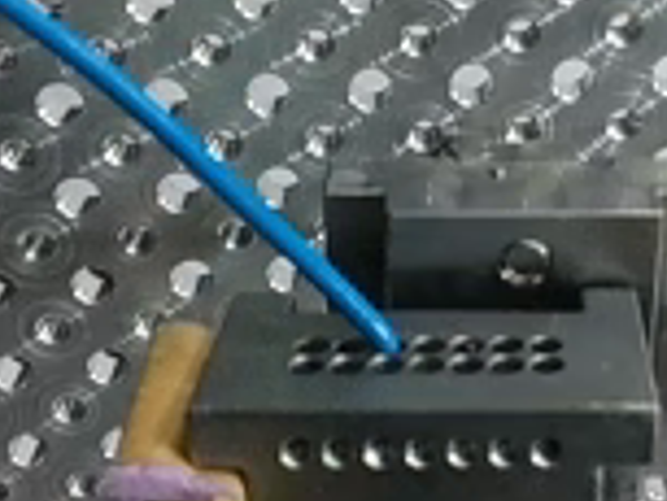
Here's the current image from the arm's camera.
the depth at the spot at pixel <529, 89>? 26.5 centimetres
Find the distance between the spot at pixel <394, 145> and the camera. 27.3 centimetres
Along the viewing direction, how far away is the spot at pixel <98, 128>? 27.2 centimetres
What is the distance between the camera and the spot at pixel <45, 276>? 28.4 centimetres
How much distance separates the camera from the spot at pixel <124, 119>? 27.2 centimetres
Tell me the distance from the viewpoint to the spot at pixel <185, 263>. 28.5 centimetres
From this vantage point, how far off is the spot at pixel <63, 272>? 28.4 centimetres
